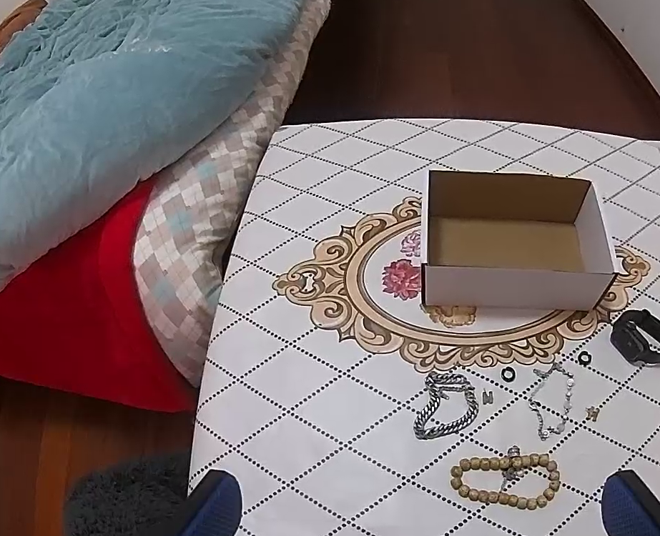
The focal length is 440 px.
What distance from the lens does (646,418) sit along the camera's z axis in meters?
0.308

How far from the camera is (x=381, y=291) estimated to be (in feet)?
1.430

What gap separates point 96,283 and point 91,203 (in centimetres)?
9.5

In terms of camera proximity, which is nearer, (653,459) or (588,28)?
(653,459)

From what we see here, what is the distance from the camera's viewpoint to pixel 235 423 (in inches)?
15.24

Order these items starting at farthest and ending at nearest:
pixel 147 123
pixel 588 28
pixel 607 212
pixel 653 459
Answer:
pixel 588 28
pixel 147 123
pixel 607 212
pixel 653 459

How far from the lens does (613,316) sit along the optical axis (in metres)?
0.372

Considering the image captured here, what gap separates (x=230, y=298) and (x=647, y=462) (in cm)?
44.7

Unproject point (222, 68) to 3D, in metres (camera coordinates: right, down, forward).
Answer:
(-0.162, -0.284, 0.568)

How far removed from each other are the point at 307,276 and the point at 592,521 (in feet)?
1.194

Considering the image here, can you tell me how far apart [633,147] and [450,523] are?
551mm

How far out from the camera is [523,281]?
0.355m

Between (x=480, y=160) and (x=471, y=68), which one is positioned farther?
(x=471, y=68)

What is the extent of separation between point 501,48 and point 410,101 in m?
0.535

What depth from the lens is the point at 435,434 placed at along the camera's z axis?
1.126ft

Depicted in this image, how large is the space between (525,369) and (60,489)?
105.7 cm

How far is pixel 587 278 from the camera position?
0.335 m

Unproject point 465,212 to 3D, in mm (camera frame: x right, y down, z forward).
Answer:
(145, -63, 462)

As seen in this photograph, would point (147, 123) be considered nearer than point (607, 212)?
No

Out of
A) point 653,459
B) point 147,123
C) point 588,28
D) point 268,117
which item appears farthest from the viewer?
point 588,28

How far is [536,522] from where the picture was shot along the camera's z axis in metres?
0.284

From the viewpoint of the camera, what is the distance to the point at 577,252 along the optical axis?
41.8 cm

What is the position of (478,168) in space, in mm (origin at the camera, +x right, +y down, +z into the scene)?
(176, -128, 511)
